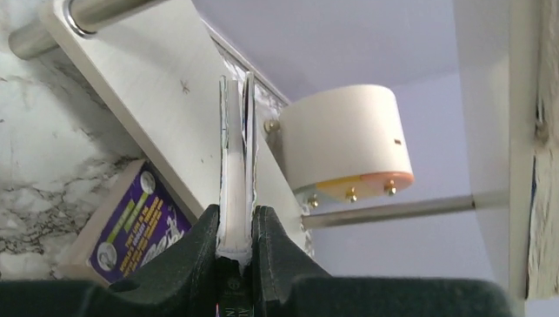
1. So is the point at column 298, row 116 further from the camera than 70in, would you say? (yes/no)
No
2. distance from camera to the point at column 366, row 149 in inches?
25.7
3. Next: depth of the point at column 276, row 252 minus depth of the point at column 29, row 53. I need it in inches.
-7.5
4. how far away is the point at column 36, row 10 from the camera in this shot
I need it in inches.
12.2
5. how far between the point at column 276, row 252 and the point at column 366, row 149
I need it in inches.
22.7
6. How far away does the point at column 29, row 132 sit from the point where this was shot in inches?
11.1
